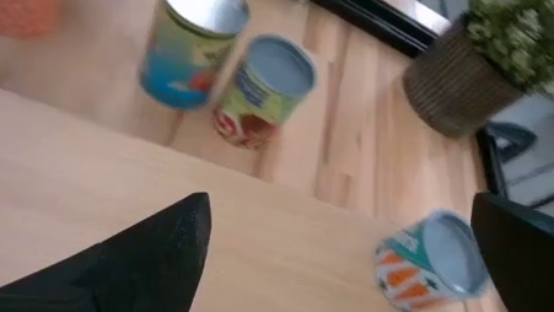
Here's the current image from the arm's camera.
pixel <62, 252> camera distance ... 23 cm
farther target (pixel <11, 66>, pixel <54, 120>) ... pixel <11, 66>
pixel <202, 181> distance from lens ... 28 cm
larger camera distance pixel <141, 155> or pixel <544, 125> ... pixel <544, 125>
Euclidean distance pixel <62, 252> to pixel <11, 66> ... 17 cm
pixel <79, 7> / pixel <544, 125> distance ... 290 cm
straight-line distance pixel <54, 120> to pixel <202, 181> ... 10 cm
